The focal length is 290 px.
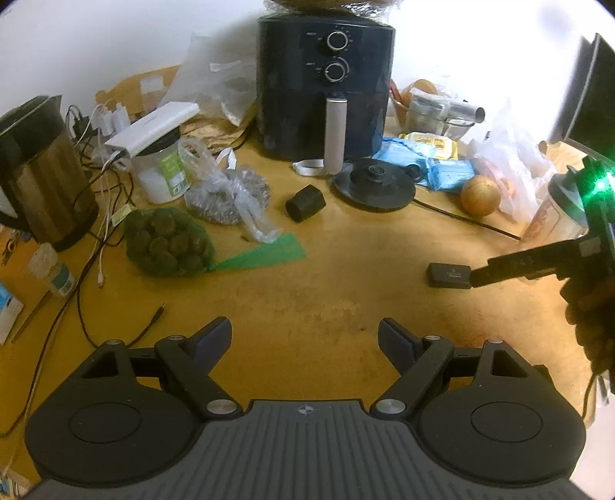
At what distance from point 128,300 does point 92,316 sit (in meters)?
0.06

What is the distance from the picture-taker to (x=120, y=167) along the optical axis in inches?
18.91

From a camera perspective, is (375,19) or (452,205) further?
(452,205)

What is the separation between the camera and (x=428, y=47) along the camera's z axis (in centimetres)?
54.7

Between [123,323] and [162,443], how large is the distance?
314 millimetres

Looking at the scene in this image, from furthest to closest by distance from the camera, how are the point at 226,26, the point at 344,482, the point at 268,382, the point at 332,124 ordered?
the point at 226,26 > the point at 332,124 > the point at 268,382 > the point at 344,482

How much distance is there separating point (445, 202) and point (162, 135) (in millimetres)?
467

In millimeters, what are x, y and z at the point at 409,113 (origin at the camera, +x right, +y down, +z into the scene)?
(217, -297, 511)

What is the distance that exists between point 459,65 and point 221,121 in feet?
2.15

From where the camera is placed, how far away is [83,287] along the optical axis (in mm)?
316

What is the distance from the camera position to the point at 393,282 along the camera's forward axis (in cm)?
34.3

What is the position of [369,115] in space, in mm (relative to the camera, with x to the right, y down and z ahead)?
(111, -240, 439)

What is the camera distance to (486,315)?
0.31 meters

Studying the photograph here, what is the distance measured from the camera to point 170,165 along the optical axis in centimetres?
38.6

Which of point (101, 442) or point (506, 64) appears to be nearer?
point (101, 442)

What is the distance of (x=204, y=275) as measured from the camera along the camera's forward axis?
339mm

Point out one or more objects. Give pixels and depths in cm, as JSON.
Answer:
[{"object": "black air fryer", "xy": [326, 90], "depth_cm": 38.7}, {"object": "black cylinder", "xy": [306, 203], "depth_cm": 38.3}, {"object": "jar", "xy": [163, 173], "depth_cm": 38.7}]

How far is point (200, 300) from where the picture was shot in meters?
0.32
